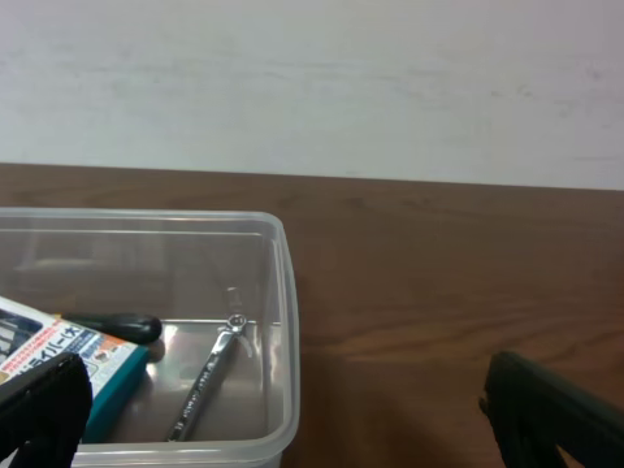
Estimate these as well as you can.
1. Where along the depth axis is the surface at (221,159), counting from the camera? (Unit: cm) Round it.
59 cm
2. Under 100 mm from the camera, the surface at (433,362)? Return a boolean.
false
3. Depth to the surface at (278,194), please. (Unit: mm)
563 mm
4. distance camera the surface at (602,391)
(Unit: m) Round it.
0.32 m
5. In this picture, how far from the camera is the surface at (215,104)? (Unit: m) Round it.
0.55 m
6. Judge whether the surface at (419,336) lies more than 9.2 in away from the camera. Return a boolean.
true
